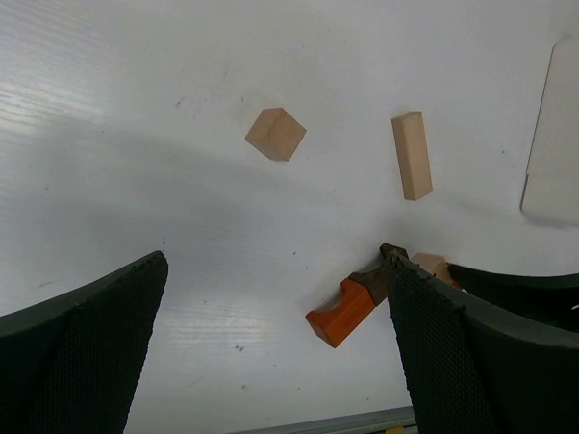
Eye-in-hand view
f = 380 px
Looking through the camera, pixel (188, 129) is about 27.9 cm away.
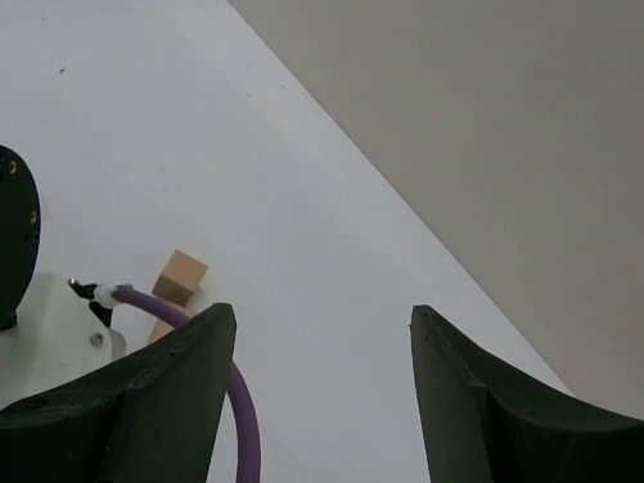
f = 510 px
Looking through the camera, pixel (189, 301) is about 43.0 cm away.
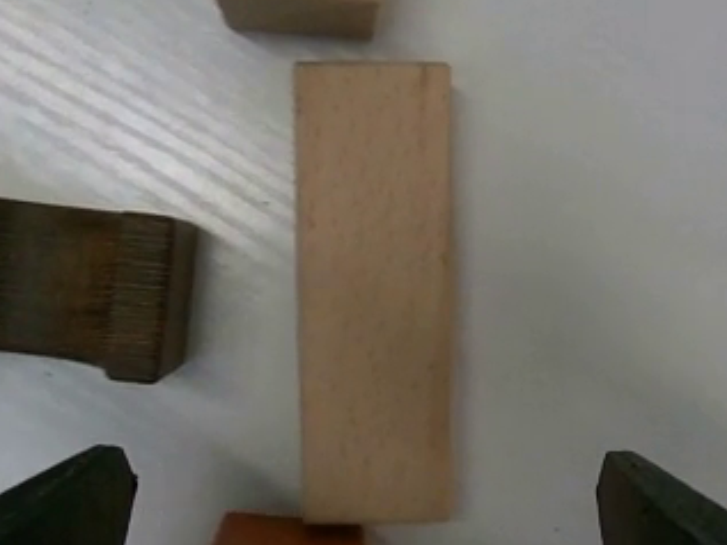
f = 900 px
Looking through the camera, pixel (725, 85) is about 18.8 cm away.
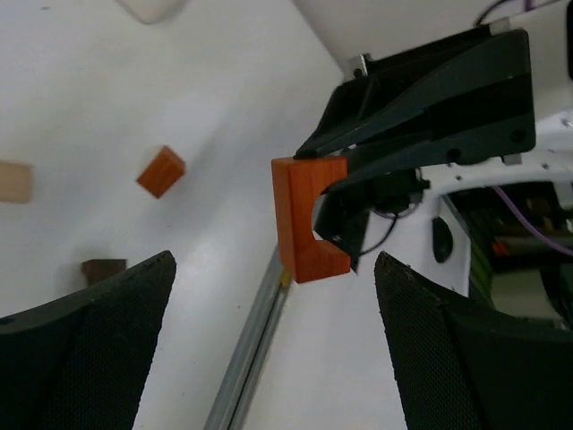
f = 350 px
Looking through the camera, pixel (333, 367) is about 50.9 cm away.
